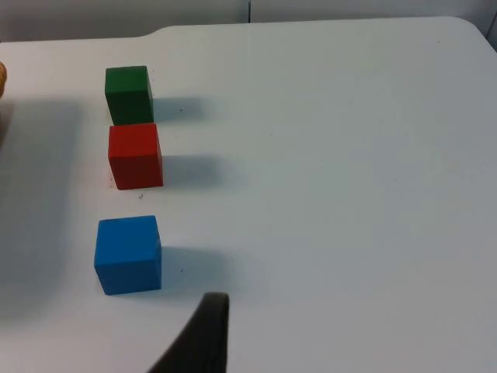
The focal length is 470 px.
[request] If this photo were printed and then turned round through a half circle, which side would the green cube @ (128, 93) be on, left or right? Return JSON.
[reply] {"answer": "right"}
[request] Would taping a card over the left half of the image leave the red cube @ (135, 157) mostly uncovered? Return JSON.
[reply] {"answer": "no"}
